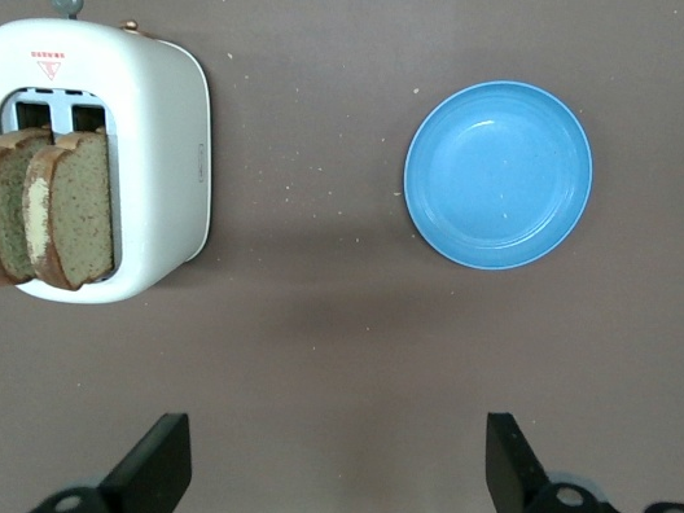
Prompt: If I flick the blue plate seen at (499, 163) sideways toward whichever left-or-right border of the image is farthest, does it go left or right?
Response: left

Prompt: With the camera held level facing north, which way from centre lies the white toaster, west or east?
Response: west

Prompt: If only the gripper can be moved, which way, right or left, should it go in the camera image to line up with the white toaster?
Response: left

